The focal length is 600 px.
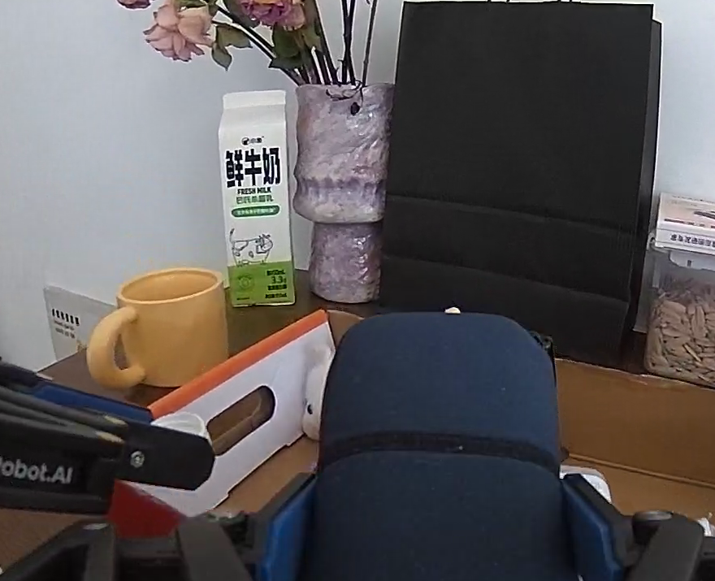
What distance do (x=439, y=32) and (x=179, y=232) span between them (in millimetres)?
584

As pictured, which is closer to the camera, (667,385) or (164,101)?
(667,385)

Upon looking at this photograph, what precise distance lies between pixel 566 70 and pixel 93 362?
1.504ft

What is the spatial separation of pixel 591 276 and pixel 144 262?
0.802 meters

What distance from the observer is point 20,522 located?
31.8 cm

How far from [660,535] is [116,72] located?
1.108 meters

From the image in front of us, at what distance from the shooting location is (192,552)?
7.9cm

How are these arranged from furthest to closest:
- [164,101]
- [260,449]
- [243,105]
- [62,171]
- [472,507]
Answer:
[62,171] → [164,101] → [243,105] → [260,449] → [472,507]

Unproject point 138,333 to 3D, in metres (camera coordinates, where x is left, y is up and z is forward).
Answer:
(0.180, -0.032, 0.472)

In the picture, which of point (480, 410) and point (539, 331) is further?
point (539, 331)

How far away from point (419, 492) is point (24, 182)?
142.1 centimetres

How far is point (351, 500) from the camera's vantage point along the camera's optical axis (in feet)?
0.382

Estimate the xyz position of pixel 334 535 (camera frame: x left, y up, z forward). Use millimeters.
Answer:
(5, -48, 112)

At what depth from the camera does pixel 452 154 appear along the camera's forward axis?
0.564 metres

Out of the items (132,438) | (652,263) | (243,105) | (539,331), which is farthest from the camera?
(243,105)

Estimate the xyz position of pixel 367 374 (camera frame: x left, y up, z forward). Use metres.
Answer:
(-0.002, -0.019, 0.141)

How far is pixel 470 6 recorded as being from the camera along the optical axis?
0.525 meters

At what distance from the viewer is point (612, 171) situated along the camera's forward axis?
0.477m

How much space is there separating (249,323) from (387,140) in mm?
237

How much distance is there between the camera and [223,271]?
93.4cm

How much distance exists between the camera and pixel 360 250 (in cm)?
66.2

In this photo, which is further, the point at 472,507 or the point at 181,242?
the point at 181,242

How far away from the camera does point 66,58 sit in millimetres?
1059
